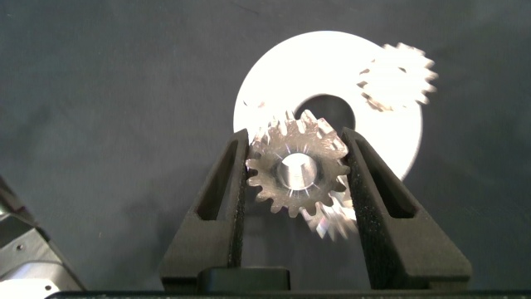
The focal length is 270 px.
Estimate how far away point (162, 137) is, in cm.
23.2
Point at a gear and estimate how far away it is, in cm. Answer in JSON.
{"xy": [297, 149], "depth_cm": 10.1}
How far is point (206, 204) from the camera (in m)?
0.084
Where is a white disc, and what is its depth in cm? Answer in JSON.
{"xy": [310, 67], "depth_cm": 20.2}
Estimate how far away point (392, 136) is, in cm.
20.4
